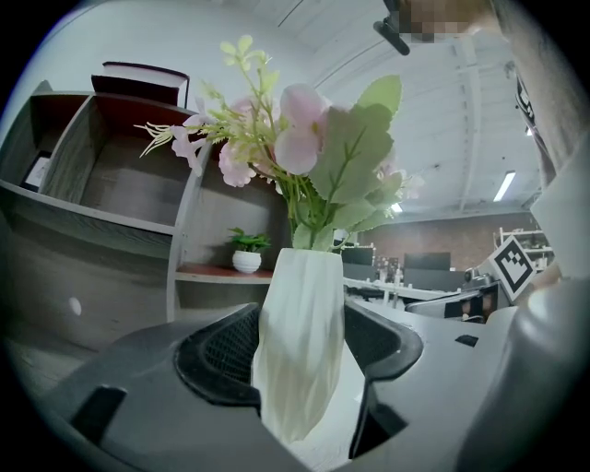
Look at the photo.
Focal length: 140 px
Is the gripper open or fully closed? The gripper is open, with its black fingers apart on either side of the vase.
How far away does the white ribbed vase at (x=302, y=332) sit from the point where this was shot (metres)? 0.065 m
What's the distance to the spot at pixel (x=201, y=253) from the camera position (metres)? 0.300 m
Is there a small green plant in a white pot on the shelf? Yes, a small green plant in a white pot sits on the shelf.
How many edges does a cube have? Twelve edges
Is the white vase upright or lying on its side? Upright
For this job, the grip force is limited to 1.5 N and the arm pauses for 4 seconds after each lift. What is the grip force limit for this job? The grip force limit is 1.5 N.
